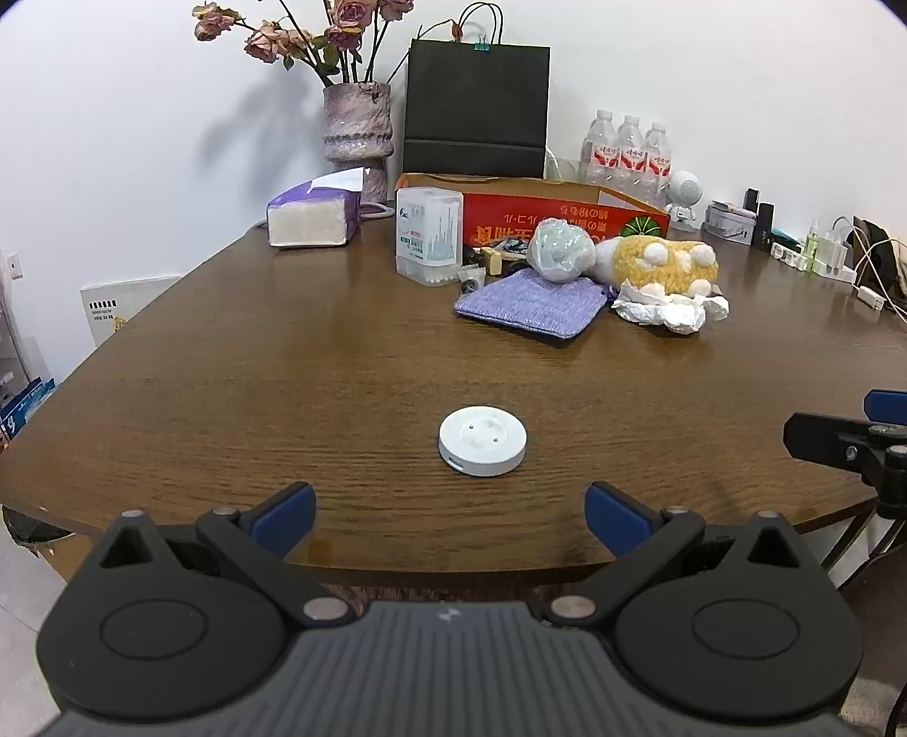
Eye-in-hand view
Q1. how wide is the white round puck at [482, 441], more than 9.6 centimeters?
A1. no

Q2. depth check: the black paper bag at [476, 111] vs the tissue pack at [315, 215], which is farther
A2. black paper bag

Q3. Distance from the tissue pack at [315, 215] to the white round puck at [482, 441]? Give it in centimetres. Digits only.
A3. 39.8

